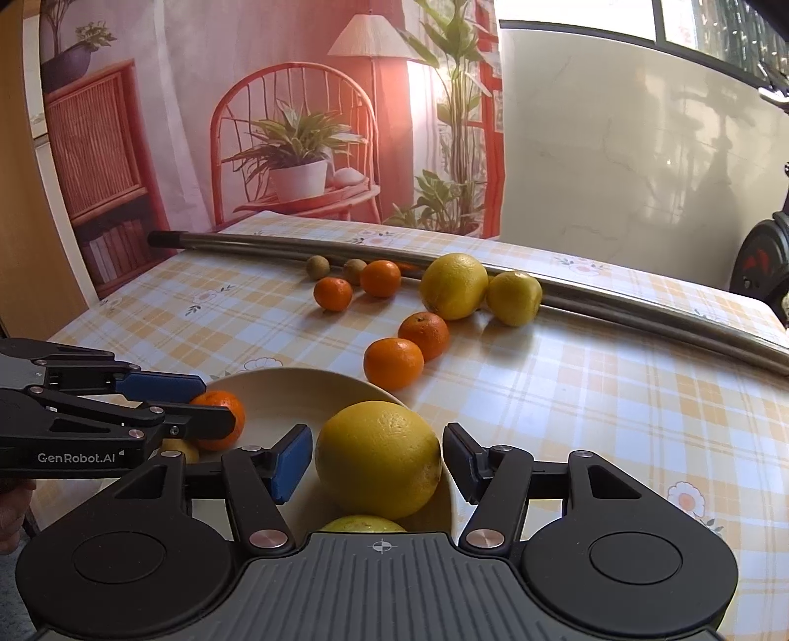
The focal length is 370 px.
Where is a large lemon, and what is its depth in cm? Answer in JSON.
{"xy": [377, 456], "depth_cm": 11.9}
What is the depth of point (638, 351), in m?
0.26
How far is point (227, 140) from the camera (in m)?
0.64
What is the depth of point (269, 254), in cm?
44.9
